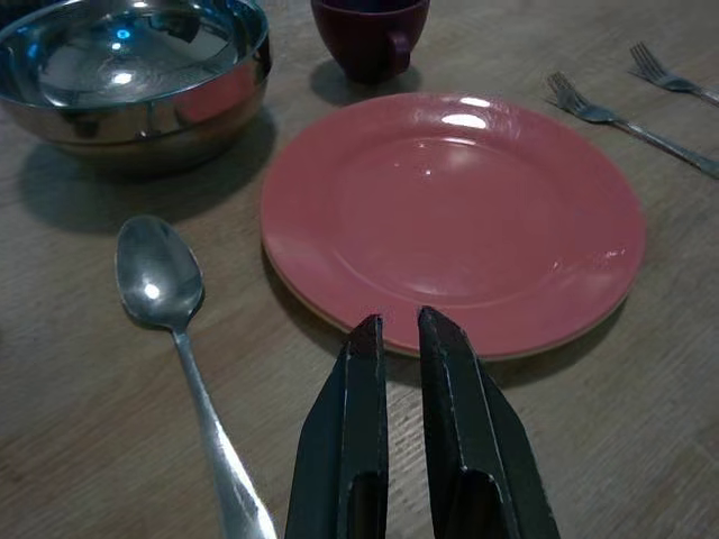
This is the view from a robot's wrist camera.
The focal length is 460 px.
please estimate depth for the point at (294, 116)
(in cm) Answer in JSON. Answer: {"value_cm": 35.5}
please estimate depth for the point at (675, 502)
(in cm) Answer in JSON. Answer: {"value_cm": 17.8}
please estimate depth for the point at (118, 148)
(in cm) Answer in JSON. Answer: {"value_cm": 26.0}
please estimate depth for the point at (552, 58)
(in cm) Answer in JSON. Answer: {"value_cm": 41.5}
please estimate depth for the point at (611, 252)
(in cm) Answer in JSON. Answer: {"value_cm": 24.1}
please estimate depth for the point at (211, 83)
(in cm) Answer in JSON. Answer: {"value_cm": 25.6}
